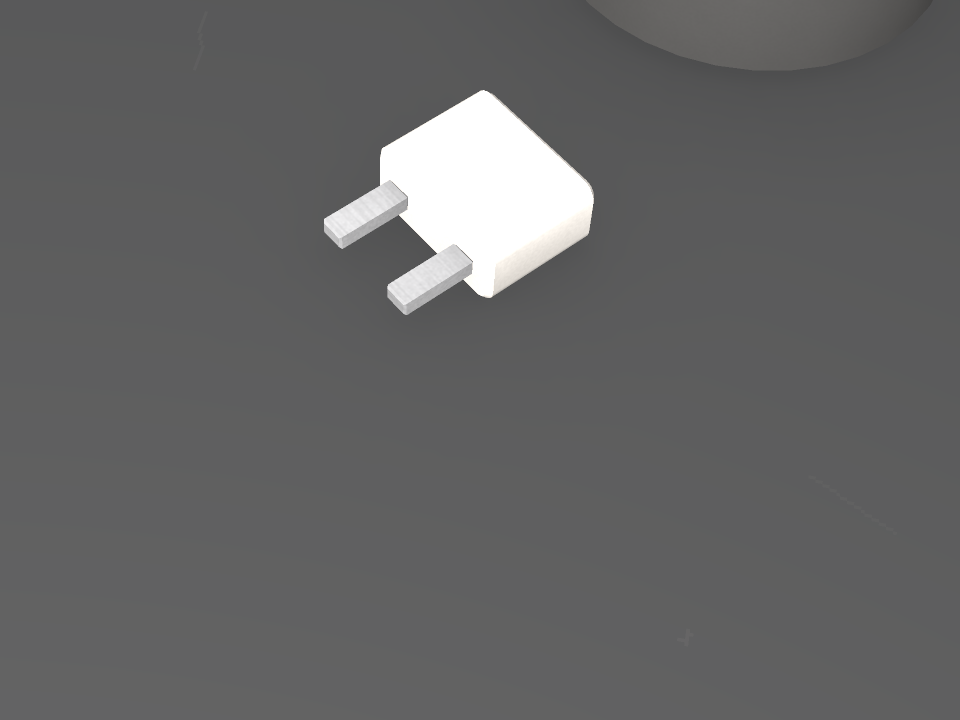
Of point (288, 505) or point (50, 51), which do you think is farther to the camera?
point (50, 51)

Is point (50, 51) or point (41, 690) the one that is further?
point (50, 51)

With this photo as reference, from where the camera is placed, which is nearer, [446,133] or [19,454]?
[19,454]

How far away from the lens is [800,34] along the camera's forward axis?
0.410m

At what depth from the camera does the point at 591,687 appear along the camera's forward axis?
0.334 metres

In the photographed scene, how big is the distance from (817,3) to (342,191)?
4.52 inches

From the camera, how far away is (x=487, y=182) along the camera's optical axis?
1.243 ft

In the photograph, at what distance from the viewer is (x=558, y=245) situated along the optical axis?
385mm

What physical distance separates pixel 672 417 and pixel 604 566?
38mm

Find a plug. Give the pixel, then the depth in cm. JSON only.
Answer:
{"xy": [472, 201], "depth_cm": 37.6}

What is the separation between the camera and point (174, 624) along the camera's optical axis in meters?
0.338

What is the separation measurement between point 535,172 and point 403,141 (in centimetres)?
2.9

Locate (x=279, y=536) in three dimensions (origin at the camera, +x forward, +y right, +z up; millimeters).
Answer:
(350, -39, -34)

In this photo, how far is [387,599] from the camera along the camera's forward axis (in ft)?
1.125

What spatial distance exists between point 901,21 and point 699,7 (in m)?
0.052

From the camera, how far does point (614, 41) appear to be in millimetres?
429

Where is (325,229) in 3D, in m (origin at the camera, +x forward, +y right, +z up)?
(0.382, -0.033, 0.028)

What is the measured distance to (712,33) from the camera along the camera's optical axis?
0.412 m
